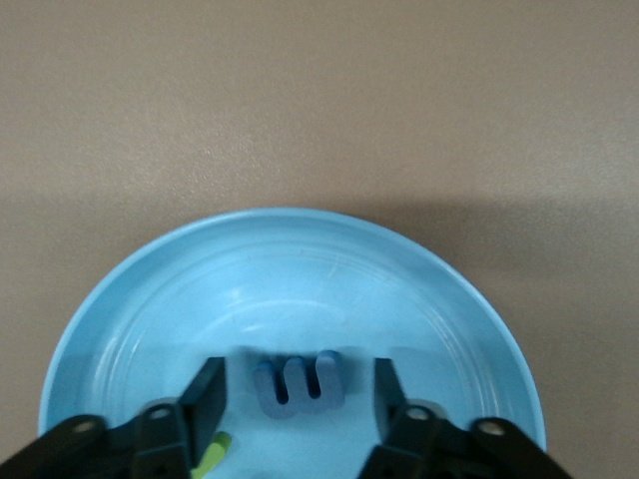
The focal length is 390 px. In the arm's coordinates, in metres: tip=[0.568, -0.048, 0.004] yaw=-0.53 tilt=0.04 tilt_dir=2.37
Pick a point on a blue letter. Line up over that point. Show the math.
Blue letter: pixel (299, 381)
Spot straight below the gripper: (298, 390)
Offset right in the image ≈ 0.001 m
Offset up in the image ≈ 0.005 m
Image right, in the arm's axes = (cos(yaw), sin(yaw)) = (cos(-0.53), sin(-0.53)) = (0.863, -0.506)
Image up, in the arm's axes = (-sin(yaw), cos(yaw)) = (0.506, 0.863)
Move = offset right × image right + offset up × image up = 0.001 × (0.863, -0.506) + 0.005 × (0.506, 0.863) = (0.003, 0.004) m
Target = tip + move = (0.568, -0.048) + (0.003, 0.004) = (0.571, -0.044) m
Length of the move = √(0.003² + 0.004²) = 0.005 m
Already lined up (within 0.02 m)? 0.005 < 0.02, so yes
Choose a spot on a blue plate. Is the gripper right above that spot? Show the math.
Blue plate: pixel (299, 270)
Spot straight below the gripper: (298, 390)
Offset right in the image ≈ 0.002 m
Offset up in the image ≈ 0.051 m
Image right, in the arm's axes = (cos(yaw), sin(yaw)) = (cos(-0.53), sin(-0.53)) = (0.863, -0.506)
Image up, in the arm's axes = (-sin(yaw), cos(yaw)) = (0.506, 0.863)
Move = offset right × image right + offset up × image up = 0.002 × (0.863, -0.506) + 0.051 × (0.506, 0.863) = (0.028, 0.043) m
Target = tip + move = (0.568, -0.048) + (0.028, 0.043) = (0.596, -0.005) m
Length of the move = √(0.028² + 0.043²) = 0.051 m
Lined up (within 0.02 m)? 0.051 ≥ 0.02, so no
